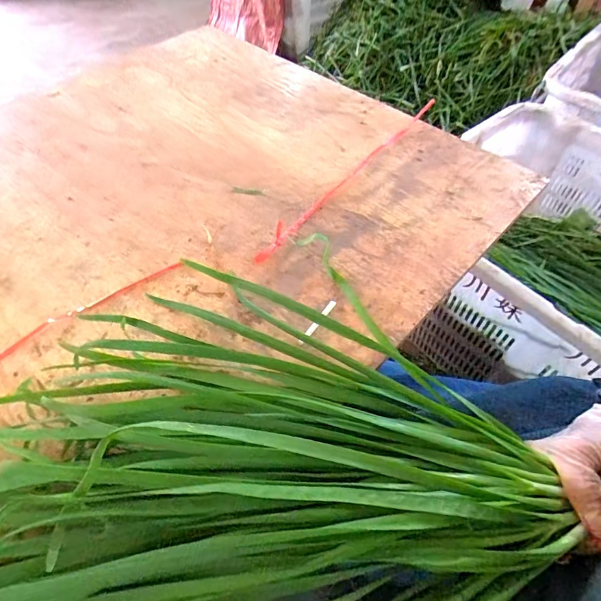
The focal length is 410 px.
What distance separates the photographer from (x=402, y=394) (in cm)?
30.3

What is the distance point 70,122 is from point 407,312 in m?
0.489

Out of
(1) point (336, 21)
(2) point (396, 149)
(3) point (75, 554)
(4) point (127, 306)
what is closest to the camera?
(3) point (75, 554)

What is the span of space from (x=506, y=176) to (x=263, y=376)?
1.190ft

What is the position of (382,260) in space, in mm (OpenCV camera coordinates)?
(79, -38, 388)

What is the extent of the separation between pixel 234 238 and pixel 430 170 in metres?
0.241

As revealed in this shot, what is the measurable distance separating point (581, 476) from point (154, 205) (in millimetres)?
440

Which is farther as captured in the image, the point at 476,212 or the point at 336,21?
the point at 336,21

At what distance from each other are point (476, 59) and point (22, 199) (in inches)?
58.39

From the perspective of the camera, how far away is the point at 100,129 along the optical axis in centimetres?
51.5

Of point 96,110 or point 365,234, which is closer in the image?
point 365,234

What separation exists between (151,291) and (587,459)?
36.7 centimetres

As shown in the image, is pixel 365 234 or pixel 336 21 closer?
pixel 365 234

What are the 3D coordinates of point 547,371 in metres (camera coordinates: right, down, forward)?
(0.372, 0.107, 0.610)

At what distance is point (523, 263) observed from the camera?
30.69 inches

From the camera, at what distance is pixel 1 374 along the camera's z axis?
0.317 m

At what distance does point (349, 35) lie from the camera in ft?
4.653

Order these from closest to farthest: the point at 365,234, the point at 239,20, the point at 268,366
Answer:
the point at 268,366 → the point at 365,234 → the point at 239,20

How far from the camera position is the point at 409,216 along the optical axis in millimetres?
420

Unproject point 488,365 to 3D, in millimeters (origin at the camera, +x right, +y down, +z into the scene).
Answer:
(328, 113, 709)

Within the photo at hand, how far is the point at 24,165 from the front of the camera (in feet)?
1.534

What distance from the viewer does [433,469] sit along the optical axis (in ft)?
0.913

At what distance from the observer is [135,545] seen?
228 millimetres
